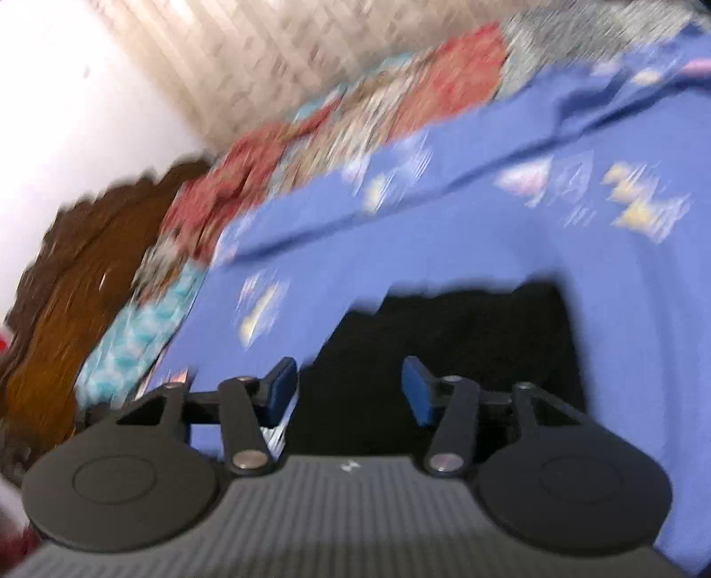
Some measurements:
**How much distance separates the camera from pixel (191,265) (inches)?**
Depth: 39.9in.

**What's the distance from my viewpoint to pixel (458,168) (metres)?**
That's 0.512m.

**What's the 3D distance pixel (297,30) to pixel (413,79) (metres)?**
About 0.718m, straight-line.

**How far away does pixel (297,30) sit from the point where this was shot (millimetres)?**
Roughly 1073mm from the viewpoint.

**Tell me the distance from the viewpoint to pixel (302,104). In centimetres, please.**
It's roughly 134.5cm from the lens.

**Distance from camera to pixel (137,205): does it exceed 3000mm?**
No.

